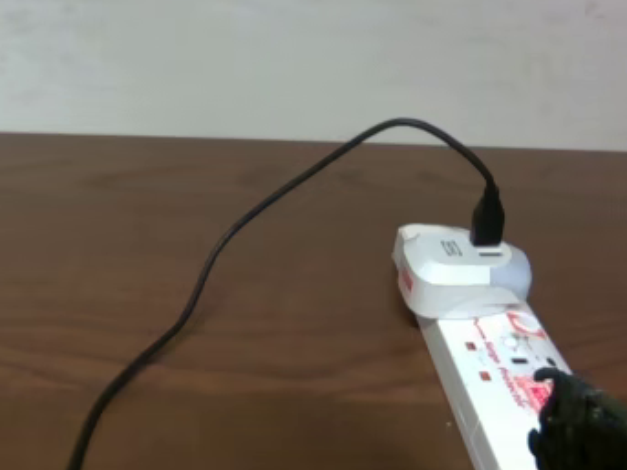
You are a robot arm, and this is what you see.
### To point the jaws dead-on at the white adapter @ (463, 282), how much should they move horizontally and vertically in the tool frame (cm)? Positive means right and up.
(13.0, -9.4)

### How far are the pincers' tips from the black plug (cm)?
29.0

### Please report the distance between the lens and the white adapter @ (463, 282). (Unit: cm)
33.1

